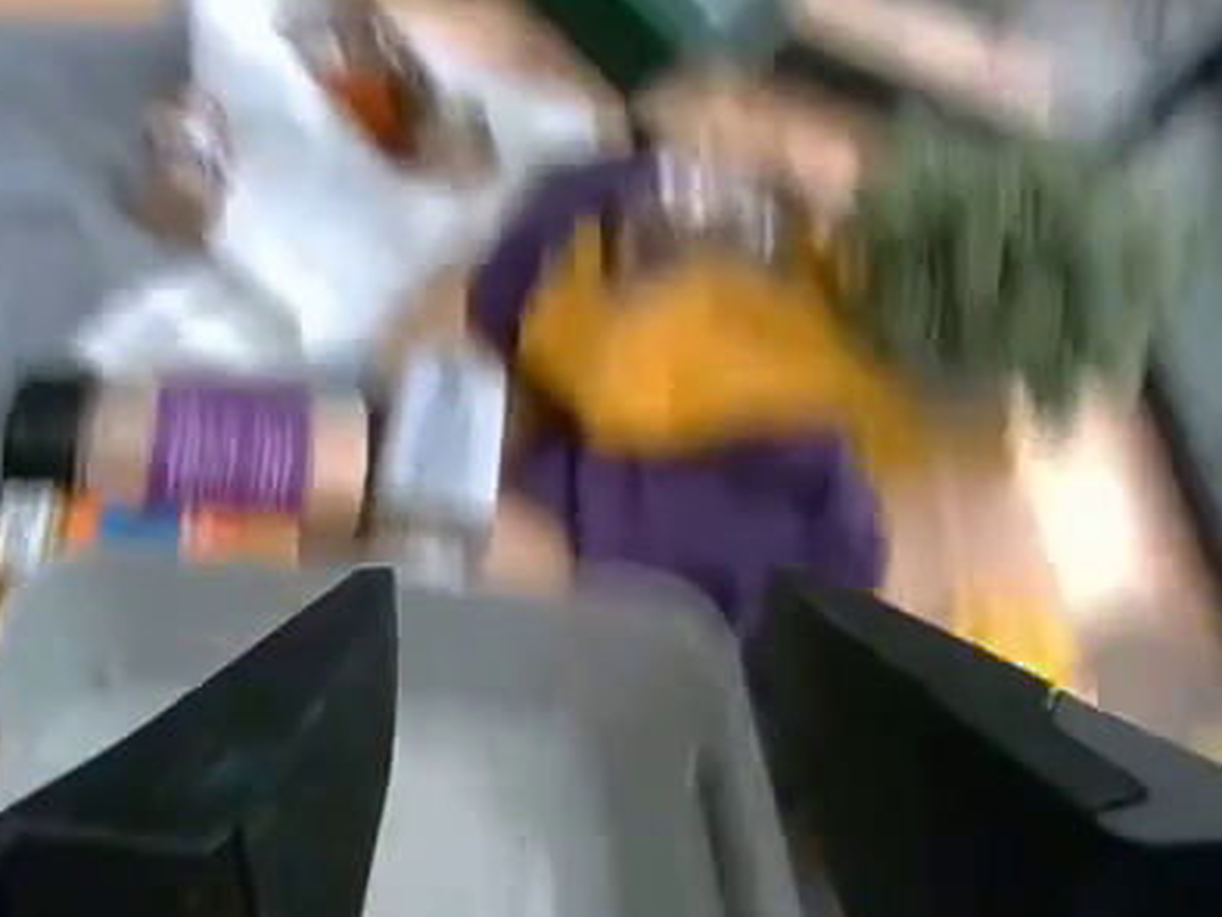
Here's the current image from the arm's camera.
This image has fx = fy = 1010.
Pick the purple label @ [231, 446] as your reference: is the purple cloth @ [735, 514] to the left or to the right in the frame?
right
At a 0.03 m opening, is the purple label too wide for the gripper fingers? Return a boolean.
true
